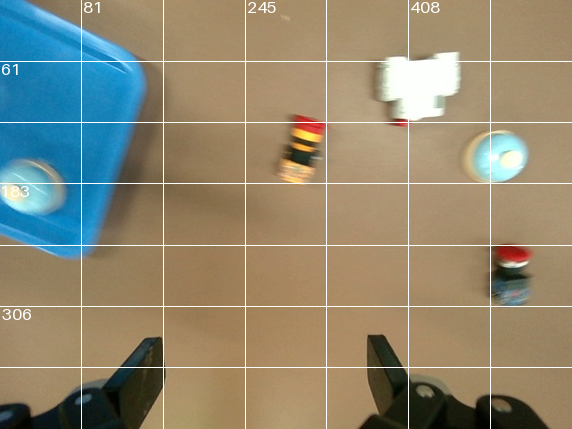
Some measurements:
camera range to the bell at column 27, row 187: 392 mm
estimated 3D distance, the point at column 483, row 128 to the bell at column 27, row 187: 545 mm
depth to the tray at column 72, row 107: 406 mm
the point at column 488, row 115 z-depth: 419 mm
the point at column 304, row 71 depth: 402 mm
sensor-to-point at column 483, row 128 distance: 423 mm
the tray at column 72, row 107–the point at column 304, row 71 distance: 277 mm
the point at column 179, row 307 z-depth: 486 mm
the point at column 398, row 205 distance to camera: 448 mm
